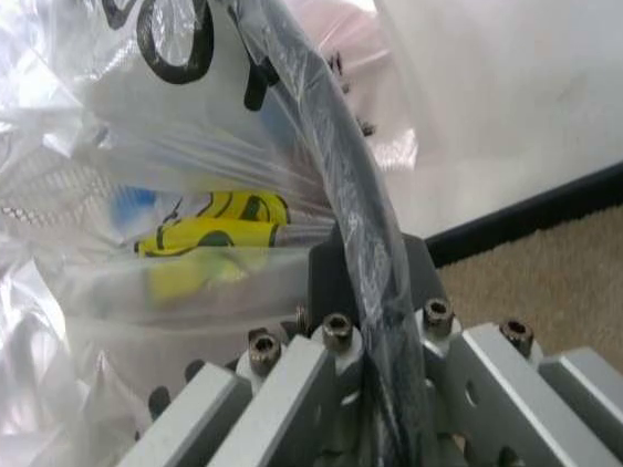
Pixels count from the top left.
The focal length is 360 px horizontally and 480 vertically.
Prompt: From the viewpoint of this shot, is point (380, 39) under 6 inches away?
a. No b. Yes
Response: a. No

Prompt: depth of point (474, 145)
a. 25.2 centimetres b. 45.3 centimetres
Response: b. 45.3 centimetres

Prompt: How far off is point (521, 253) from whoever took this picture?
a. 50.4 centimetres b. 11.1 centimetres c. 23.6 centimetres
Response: a. 50.4 centimetres

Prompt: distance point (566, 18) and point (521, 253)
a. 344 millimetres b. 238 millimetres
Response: b. 238 millimetres

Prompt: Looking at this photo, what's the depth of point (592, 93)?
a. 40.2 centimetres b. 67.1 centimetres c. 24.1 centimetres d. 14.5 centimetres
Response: a. 40.2 centimetres

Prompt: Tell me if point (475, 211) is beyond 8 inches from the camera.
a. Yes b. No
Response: a. Yes

